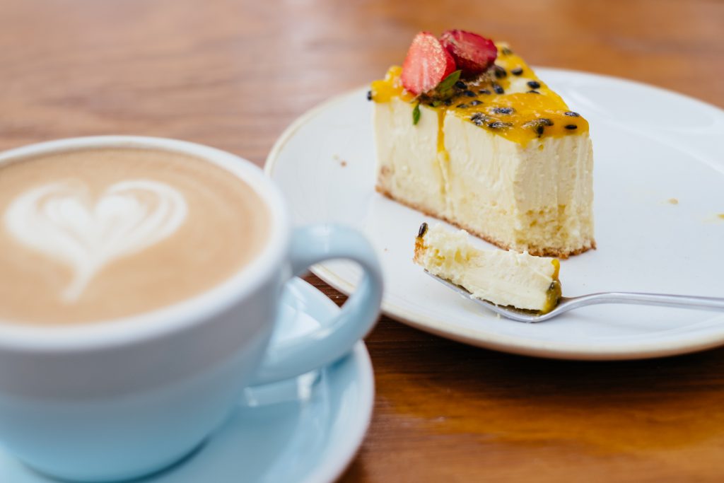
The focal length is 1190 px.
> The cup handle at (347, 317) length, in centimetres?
4.2 cm
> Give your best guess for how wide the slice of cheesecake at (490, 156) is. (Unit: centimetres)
6.6 cm
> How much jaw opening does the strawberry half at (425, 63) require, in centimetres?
1.9 cm
